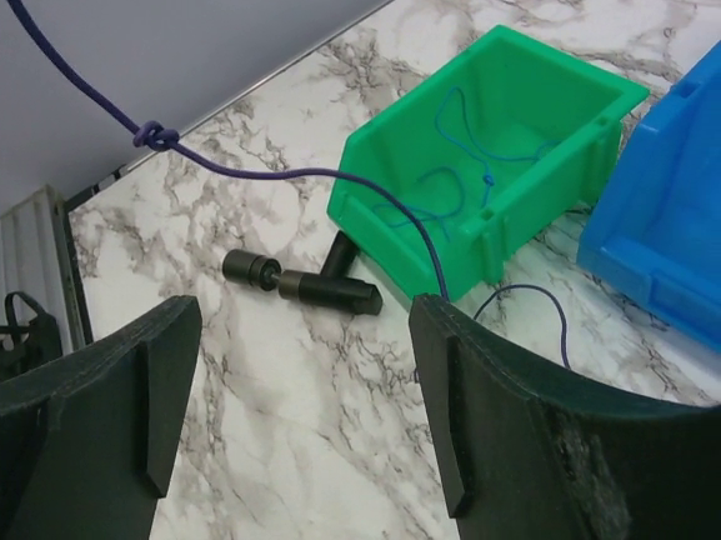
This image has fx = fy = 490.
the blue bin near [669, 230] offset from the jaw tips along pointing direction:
0.122 metres.
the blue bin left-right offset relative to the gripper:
0.226 metres to the right.
